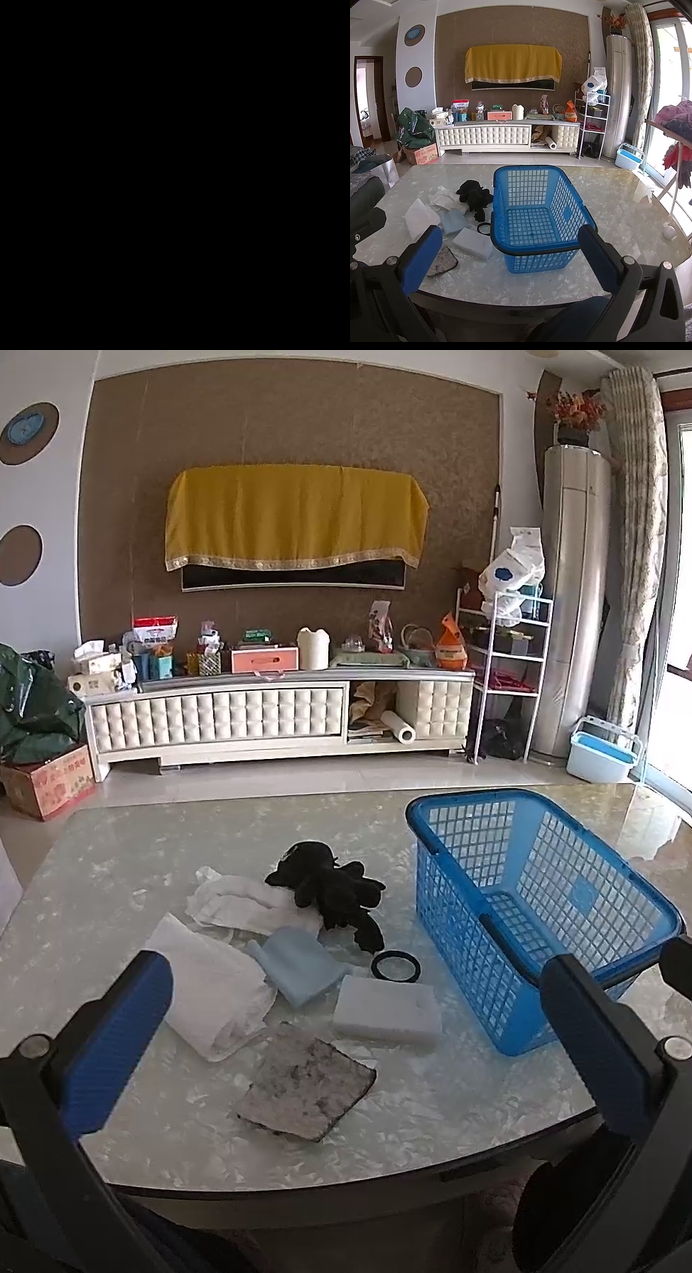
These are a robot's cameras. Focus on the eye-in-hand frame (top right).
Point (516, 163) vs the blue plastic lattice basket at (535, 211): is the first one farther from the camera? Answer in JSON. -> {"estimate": true}
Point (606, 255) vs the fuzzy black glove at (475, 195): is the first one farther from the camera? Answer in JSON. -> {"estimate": false}
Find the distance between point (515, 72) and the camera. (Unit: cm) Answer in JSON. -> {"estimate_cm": 168.1}
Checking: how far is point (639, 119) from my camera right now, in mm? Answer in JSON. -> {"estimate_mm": 1555}
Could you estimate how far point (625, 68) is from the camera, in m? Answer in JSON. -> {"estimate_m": 1.326}
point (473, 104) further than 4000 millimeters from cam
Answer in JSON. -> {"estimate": false}
